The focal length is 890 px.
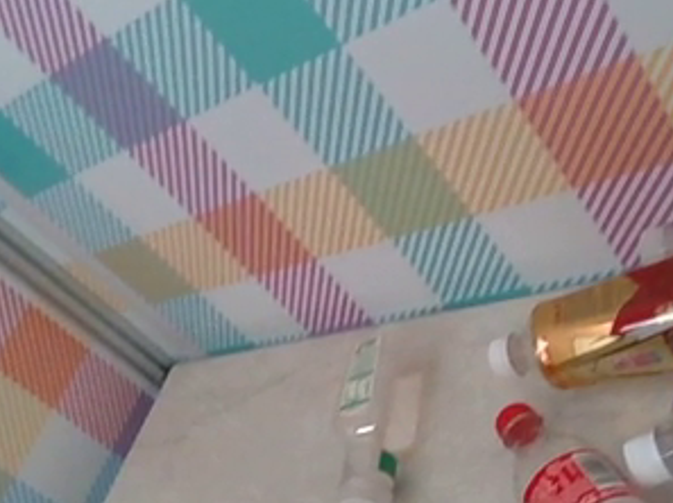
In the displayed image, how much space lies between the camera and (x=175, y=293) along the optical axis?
0.962 m

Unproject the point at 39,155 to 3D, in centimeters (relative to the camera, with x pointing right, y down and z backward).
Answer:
(-27.7, -8.8, -85.2)

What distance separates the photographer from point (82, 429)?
1.009m

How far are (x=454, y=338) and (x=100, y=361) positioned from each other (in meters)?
0.483

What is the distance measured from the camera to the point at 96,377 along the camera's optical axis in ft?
3.404

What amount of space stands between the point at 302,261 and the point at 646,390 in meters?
0.358

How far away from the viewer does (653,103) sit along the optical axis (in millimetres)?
578

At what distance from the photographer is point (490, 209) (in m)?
0.701

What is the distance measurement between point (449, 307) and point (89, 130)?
356 millimetres

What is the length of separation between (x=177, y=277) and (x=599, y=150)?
0.477m

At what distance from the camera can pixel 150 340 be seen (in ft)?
3.490

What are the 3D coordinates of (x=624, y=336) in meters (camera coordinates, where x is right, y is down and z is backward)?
(0.183, 0.054, -0.559)

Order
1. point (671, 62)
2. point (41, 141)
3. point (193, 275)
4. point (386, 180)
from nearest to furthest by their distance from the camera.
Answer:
point (671, 62) → point (386, 180) → point (41, 141) → point (193, 275)

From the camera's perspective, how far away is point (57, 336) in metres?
1.011

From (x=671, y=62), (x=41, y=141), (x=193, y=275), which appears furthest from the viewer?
(x=193, y=275)

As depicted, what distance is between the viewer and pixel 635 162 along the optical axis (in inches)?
24.32

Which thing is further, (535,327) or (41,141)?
(41,141)

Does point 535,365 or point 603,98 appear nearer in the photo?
point 603,98

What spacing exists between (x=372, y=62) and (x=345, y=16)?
0.038 meters

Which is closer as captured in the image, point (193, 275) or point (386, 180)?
point (386, 180)

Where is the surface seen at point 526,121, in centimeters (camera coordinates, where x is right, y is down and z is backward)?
(13.1, -8.9, -62.6)

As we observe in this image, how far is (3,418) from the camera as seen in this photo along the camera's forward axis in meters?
0.943

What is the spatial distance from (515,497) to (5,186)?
0.603 m
